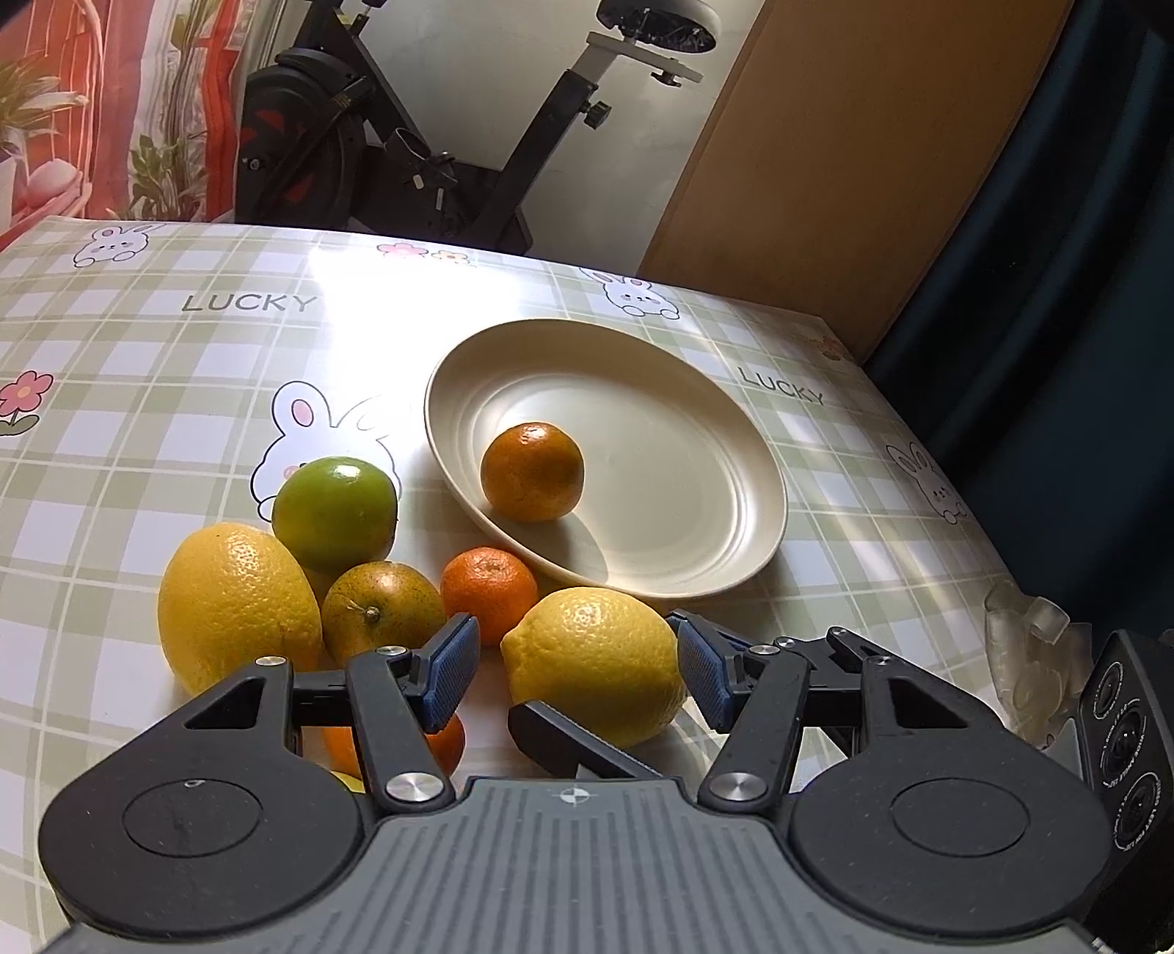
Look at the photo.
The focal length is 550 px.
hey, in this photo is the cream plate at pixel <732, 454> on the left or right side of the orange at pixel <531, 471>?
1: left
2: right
2
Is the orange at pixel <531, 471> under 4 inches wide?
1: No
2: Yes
2
